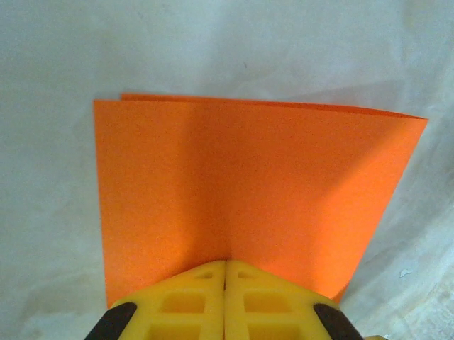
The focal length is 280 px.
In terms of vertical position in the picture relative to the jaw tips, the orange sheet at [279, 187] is further up.
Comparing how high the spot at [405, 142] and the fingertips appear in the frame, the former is higher.
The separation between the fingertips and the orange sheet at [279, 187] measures 0.035 metres.
